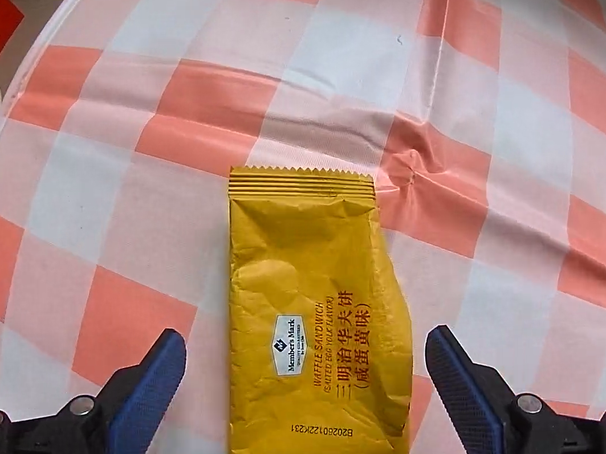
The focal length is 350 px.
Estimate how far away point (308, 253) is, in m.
0.135
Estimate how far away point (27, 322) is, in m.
0.139
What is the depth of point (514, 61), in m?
0.160
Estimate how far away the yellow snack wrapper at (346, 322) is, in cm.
13.2
